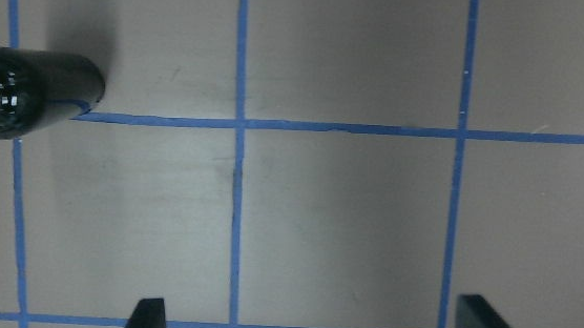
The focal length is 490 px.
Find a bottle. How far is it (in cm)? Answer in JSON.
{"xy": [4, 93], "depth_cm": 35.4}
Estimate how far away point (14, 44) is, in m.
0.515
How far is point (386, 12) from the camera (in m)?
0.511
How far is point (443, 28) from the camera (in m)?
0.514
